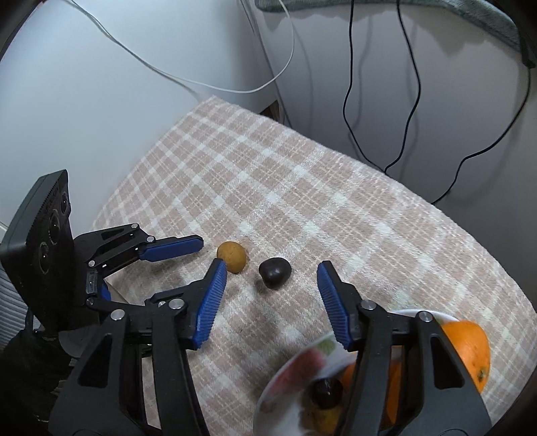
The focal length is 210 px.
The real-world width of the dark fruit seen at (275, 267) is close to 25 millimeters.
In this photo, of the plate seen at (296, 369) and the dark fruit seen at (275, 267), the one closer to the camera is the plate.
